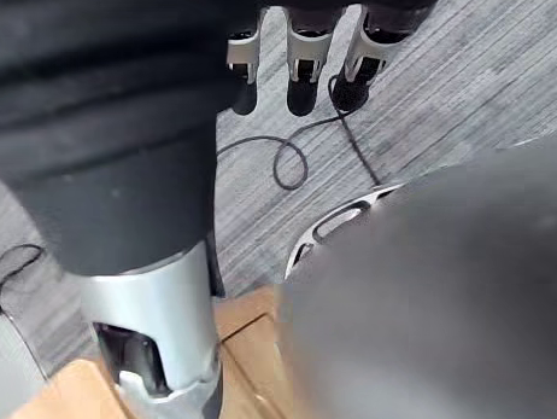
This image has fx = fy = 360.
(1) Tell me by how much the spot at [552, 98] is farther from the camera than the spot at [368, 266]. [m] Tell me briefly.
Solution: Just about 0.427 m.
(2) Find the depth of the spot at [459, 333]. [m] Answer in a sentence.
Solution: Its depth is about 0.086 m.
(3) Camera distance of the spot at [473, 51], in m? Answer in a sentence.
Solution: It's 0.574 m away.
